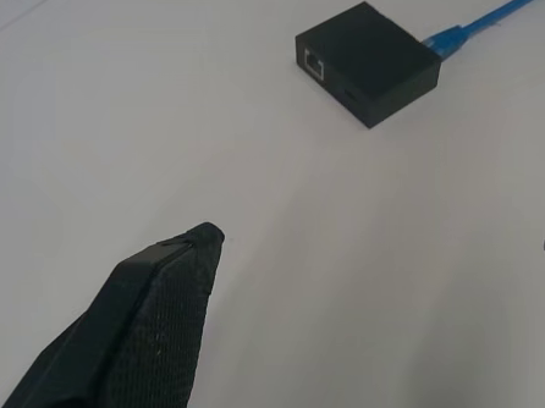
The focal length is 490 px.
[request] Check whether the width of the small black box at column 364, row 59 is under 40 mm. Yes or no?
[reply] No.
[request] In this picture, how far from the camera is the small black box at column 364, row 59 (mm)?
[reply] 221
